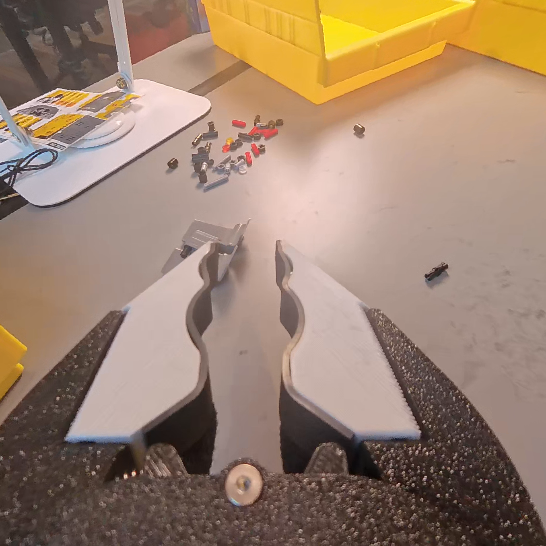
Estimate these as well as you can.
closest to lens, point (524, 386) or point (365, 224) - Point (524, 386).
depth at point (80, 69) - 155 cm.
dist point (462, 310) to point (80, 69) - 199 cm.
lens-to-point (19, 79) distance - 235 cm.
